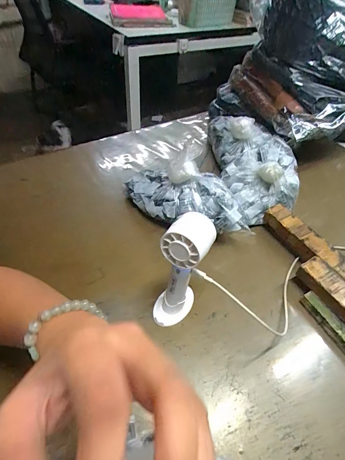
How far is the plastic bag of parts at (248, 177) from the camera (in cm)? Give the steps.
Edges: (210, 121), (262, 222)
Actual size ≈ 23.1 cm
Size in the image = sqrt((262 - 210)^2 + (222 - 121)^2) = 114 px
Focal length ≈ 290 px
Distance = focal length * actual size / size in the image = 290 * 23.1 / 114 = 58.8 cm
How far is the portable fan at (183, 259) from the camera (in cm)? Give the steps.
Edges: (198, 212), (158, 324)
Actual size ≈ 15.1 cm
Size in the image = sqrt((198 - 158)^2 + (324 - 212)^2) = 119 px
Distance = focal length * actual size / size in the image = 290 * 15.1 / 119 = 36.8 cm
